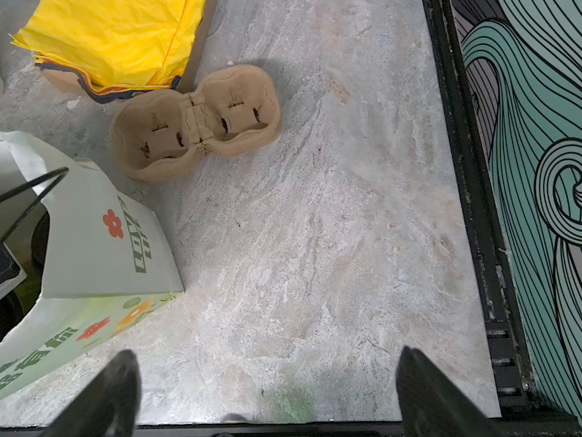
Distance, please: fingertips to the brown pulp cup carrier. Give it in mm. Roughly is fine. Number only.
421
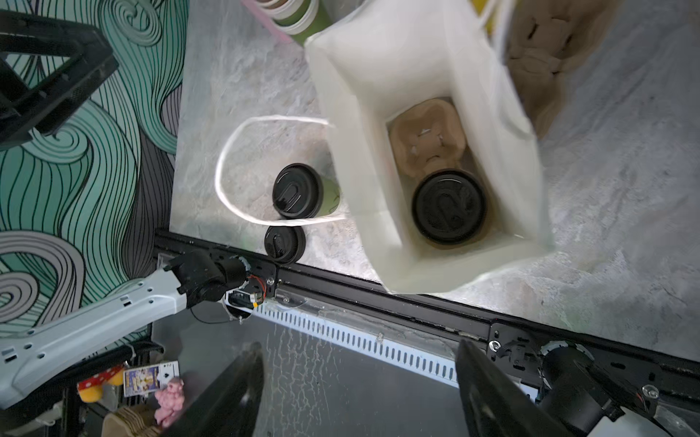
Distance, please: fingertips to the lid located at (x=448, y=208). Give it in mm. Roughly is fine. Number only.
249
